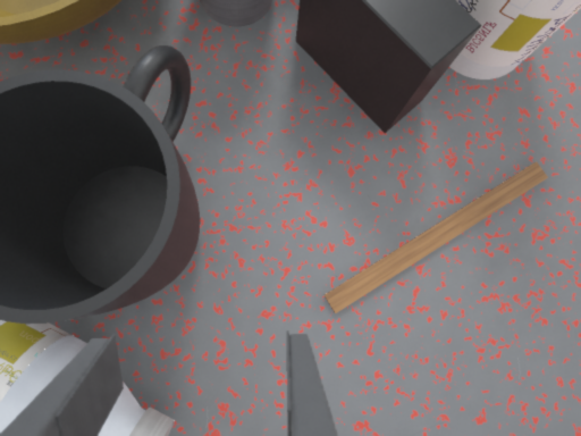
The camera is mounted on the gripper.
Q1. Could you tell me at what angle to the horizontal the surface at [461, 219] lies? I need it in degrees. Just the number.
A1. 1

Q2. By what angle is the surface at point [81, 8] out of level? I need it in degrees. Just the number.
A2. 83

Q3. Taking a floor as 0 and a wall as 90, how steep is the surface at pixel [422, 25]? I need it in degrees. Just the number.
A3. 0

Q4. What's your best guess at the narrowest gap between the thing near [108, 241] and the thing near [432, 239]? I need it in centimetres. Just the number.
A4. 7.4

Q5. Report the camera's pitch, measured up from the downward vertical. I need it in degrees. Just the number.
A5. 11

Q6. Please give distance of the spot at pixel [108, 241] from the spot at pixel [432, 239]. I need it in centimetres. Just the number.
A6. 18.2

